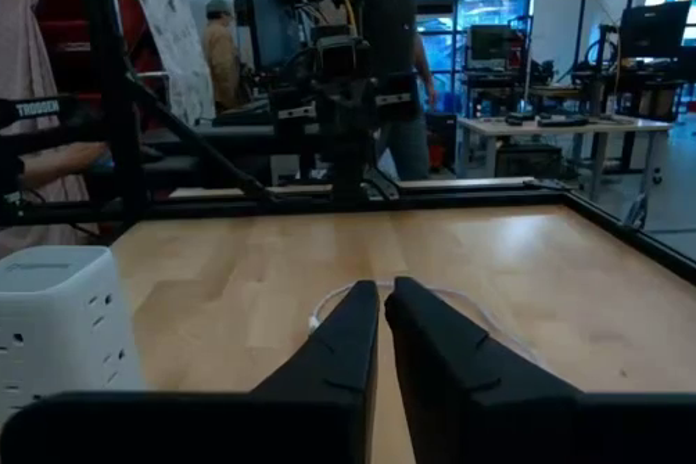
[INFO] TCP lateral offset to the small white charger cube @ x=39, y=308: Left by 15 cm.
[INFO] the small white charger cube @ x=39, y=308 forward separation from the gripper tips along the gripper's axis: 9 cm.
